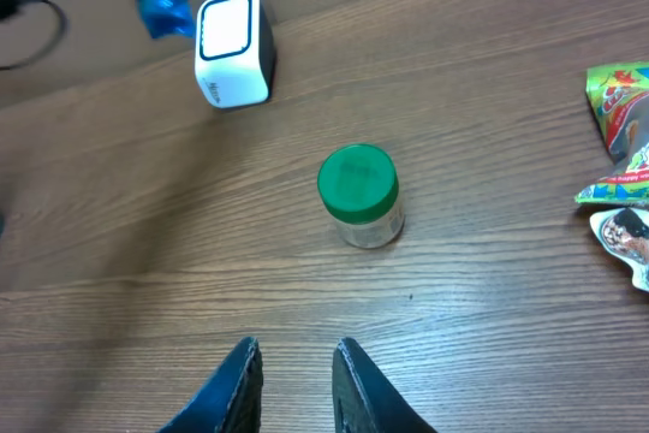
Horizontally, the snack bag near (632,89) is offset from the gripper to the right.
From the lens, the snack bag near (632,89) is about 32.1 cm away.
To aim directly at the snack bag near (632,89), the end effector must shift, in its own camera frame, up.
